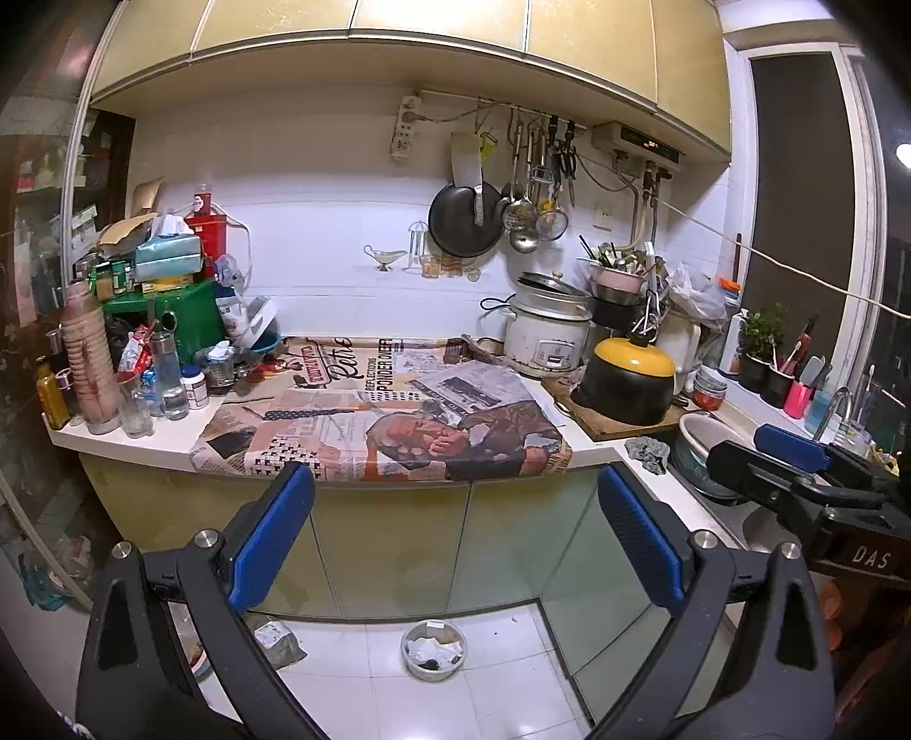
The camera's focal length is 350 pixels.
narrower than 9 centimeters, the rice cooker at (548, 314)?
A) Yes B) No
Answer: B
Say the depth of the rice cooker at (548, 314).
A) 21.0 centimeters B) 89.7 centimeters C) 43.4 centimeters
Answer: B
